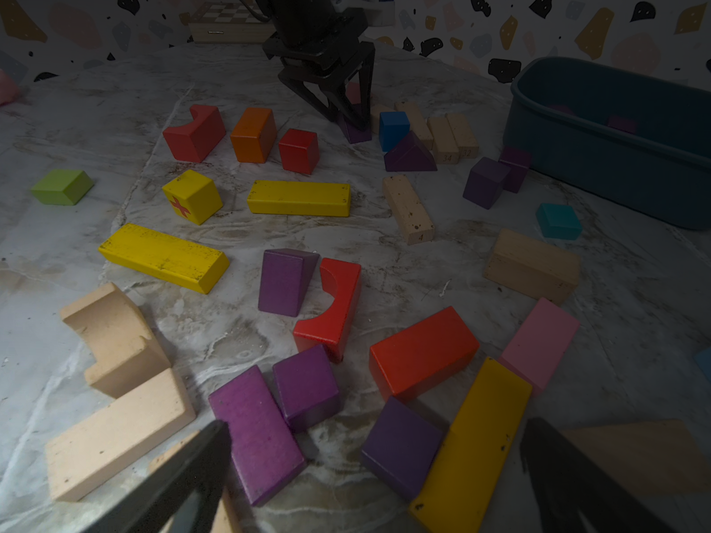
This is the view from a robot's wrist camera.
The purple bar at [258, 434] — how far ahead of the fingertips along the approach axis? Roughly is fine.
about 38 mm
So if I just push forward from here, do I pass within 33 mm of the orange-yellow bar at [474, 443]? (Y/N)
N
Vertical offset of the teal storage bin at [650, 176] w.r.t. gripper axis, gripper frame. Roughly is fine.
33 mm up
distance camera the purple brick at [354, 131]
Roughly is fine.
about 349 mm
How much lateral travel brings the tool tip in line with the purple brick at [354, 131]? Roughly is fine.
31 mm to the left
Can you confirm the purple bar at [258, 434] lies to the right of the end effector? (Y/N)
N
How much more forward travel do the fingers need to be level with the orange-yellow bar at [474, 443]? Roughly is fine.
about 37 mm
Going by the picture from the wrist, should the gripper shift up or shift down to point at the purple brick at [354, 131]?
up
